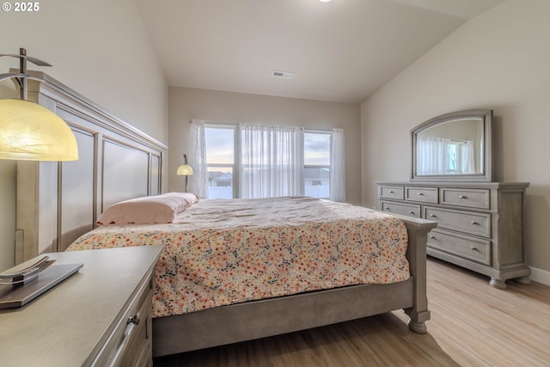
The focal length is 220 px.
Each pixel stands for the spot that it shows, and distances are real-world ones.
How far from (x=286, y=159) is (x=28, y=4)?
363 centimetres

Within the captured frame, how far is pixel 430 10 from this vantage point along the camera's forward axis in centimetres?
259

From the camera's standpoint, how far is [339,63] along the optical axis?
3.47m

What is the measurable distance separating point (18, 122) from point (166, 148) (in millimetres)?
2746

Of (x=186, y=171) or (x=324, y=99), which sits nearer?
(x=186, y=171)

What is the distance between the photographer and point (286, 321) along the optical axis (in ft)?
4.29

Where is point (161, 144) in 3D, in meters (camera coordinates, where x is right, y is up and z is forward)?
(-1.52, 0.52, 2.92)

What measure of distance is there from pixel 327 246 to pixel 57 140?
1.35m

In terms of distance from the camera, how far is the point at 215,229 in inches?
50.6

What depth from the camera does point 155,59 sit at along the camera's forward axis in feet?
10.0

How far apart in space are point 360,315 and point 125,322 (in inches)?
53.7

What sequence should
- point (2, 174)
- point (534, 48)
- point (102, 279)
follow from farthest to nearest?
1. point (534, 48)
2. point (2, 174)
3. point (102, 279)

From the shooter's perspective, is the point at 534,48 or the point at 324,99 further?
the point at 324,99

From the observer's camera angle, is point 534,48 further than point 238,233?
Yes

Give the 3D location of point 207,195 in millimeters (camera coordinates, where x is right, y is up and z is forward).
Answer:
(-1241, -221, 4035)

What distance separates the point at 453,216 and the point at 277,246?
7.80ft

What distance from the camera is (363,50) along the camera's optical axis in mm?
3217

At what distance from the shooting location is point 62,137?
2.31 feet

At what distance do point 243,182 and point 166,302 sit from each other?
3099 millimetres

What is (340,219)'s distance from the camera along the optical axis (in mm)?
1500

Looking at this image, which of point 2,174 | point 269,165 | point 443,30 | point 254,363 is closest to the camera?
point 2,174

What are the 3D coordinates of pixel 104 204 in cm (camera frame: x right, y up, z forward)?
(-122, -15, 156)

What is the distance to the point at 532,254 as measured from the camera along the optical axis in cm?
225
